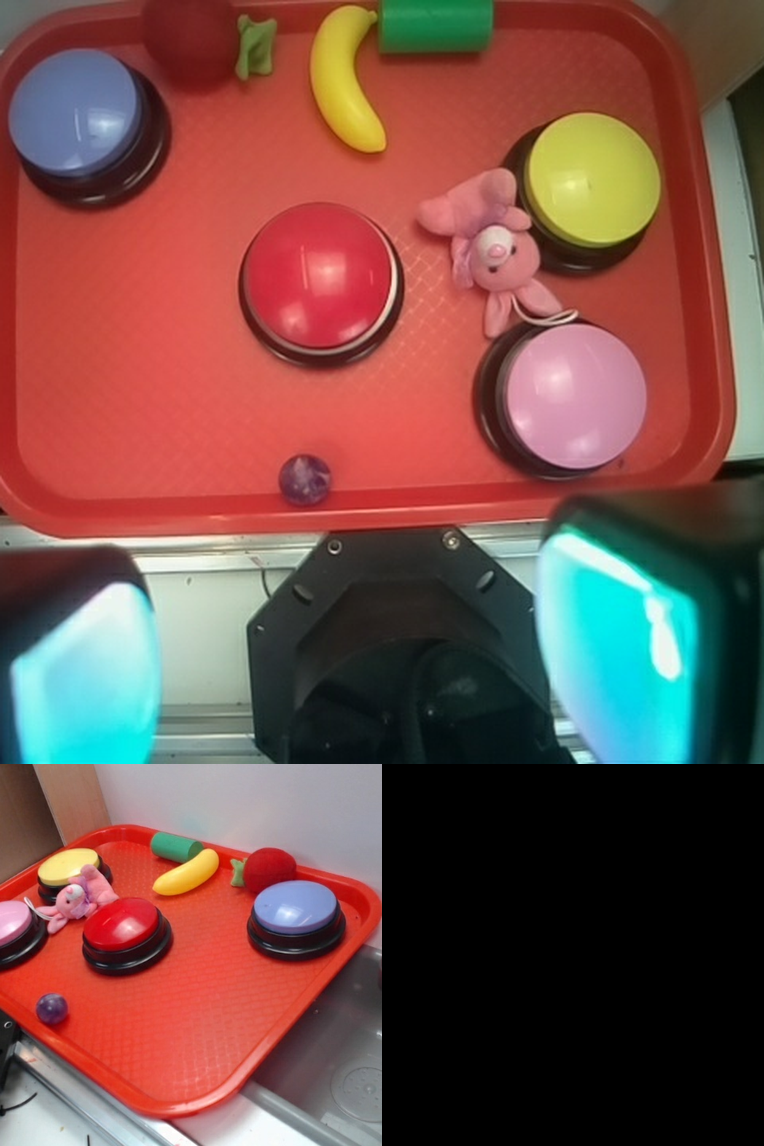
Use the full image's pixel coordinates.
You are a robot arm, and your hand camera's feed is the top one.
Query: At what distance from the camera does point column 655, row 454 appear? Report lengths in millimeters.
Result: 302 mm, roughly.
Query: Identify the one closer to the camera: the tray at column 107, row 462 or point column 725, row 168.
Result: The tray at column 107, row 462 sits closer.
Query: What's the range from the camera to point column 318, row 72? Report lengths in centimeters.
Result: I'd say 28.6 cm.
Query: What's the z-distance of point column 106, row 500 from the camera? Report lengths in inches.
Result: 10.8 in, roughly.
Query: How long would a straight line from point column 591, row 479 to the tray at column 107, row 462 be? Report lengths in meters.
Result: Best guess: 0.266 m.
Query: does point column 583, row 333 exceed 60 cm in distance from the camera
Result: No
